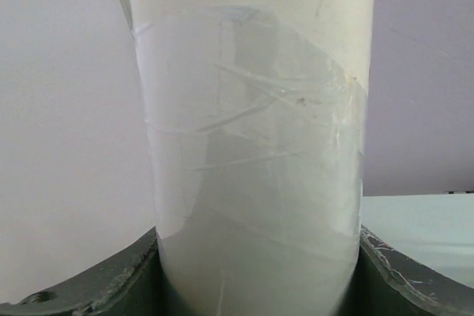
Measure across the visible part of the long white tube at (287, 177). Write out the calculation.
Real size ≈ 5.0 cm
Endpoints: (154, 177), (360, 177)
Apparent size = 360 - 154 = 206 px
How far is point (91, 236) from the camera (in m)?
0.78
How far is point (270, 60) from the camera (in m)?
0.07
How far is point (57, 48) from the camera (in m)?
0.73
